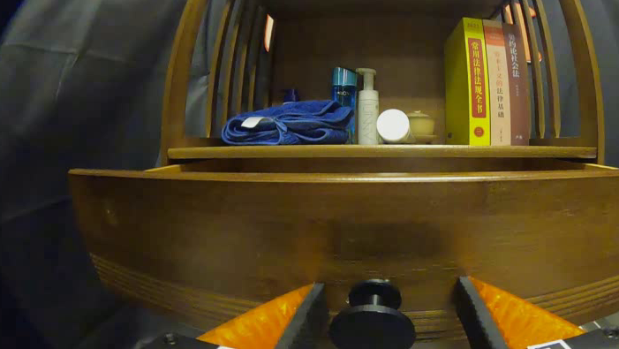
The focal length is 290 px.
At which pixel can you see a folded blue towel, and how far away, in millimetres? Don't guess: give null if it isn't shown.
Answer:
(290, 123), 409 millimeters
Where in the image do you see a small tan pot, and how far from the camera (in millimetres)? Don't guess: give null if it isn't shown.
Answer:
(422, 125), 538 millimeters
what's the real distance the surface at (493, 263) to the white pump bottle @ (367, 107)
Measure in millimetres. Don't guess: give null if it isn't shown.
Answer:
My estimate is 526 millimeters.
